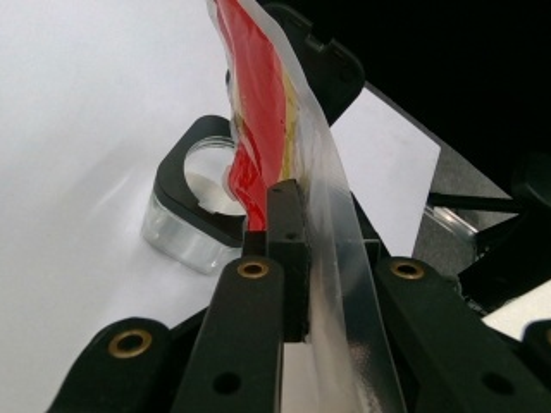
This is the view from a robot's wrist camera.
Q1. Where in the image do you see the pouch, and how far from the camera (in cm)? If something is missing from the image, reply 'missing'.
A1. column 260, row 129, 14.4 cm

